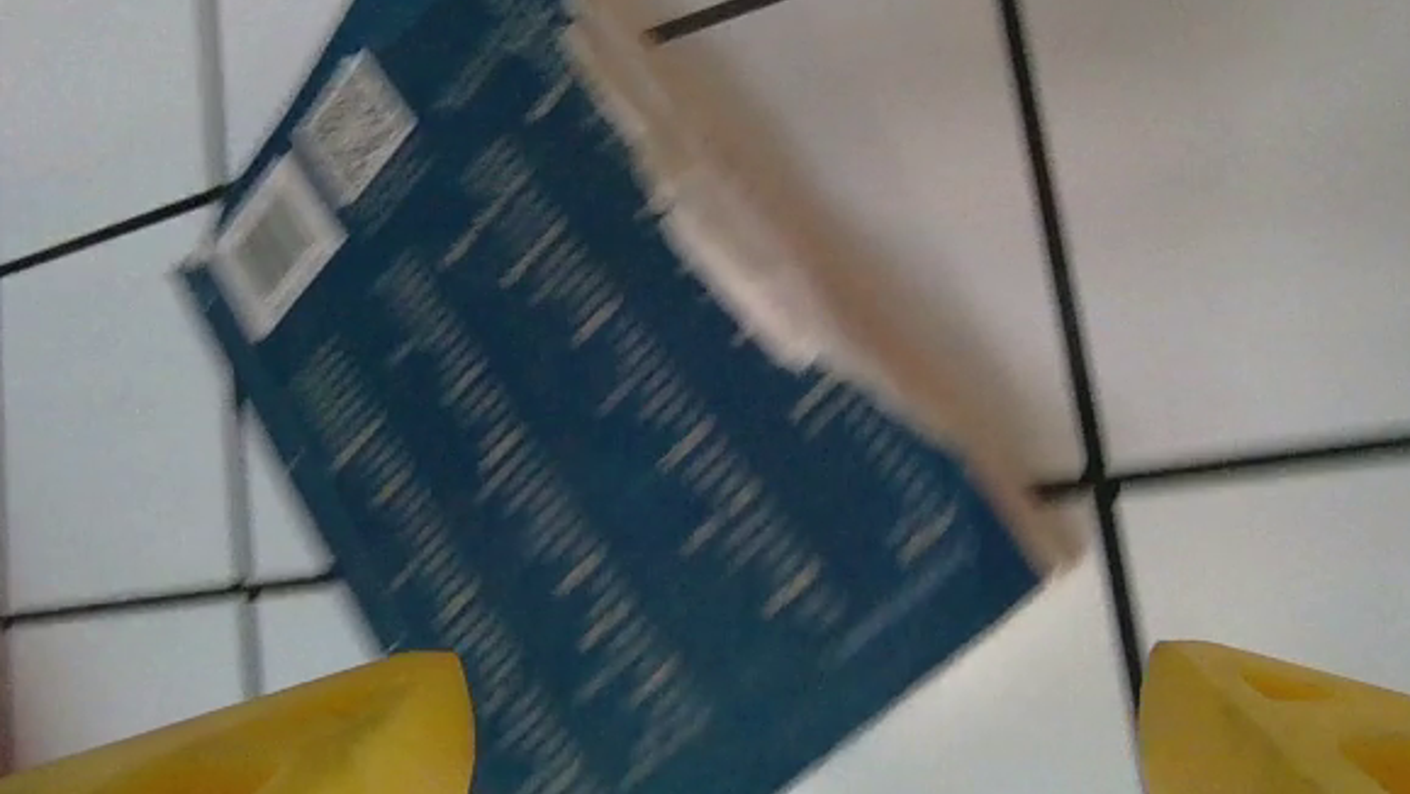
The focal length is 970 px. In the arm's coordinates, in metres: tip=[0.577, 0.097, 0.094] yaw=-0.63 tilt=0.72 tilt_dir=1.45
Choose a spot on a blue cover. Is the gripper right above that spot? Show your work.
Blue cover: pixel (685, 561)
Where the gripper would land: (959, 611)
Error right in the image ≈ -0.051 m
Error up in the image ≈ 0.006 m
Image right, in the arm's axes = (cos(yaw), sin(yaw)) = (cos(-0.63), sin(-0.63)) = (0.808, -0.589)
Image up, in the arm's axes = (-sin(yaw), cos(yaw)) = (0.589, 0.808)
Move = error right × image right + error up × image up = -0.051 × (0.808, -0.589) + 0.006 × (0.589, 0.808) = (-0.038, 0.035) m
Goal = tip + move = (0.577, 0.097) + (-0.038, 0.035) = (0.539, 0.132) m
Distance to move = √((-0.038)² + 0.035²) = 0.052 m
Lined up (within 0.02 m)? 0.052 ≥ 0.02, so no
